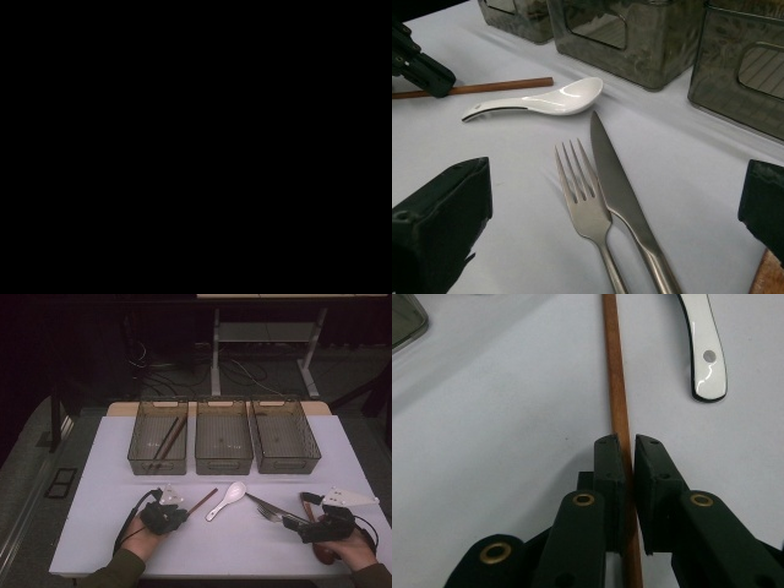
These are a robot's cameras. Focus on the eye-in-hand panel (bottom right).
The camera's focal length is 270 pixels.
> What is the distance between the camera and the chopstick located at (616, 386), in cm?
About 12.7cm.
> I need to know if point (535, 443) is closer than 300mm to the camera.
Yes.
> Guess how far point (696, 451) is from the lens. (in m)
About 0.117m.
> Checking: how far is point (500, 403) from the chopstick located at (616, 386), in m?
About 0.055m.
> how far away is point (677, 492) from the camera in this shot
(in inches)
About 2.9in.
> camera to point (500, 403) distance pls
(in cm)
About 12.7cm.
